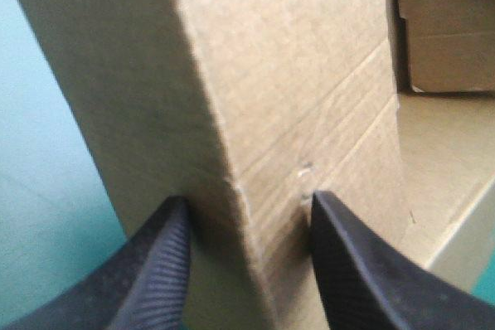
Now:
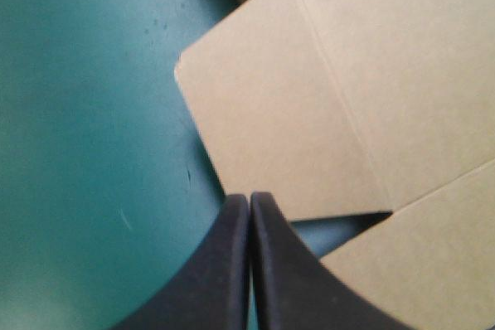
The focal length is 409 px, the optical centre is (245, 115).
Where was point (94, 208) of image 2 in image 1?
out of view
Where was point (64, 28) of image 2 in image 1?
out of view
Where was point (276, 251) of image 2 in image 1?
on the gripper
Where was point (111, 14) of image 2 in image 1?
out of view
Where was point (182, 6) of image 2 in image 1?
out of view
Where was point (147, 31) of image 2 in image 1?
out of view
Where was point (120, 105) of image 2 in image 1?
out of view
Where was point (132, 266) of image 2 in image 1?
out of view
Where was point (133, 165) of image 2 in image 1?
out of view
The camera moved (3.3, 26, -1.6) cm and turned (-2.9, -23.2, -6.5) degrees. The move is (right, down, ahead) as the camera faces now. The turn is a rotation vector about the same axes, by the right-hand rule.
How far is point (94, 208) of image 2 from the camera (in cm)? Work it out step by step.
Match in image 1: out of view, so can't triangulate
Depth by eye ≈ 30.3 cm
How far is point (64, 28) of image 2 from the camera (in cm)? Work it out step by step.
Match in image 1: out of view, so can't triangulate
Depth by eye ≈ 36.2 cm
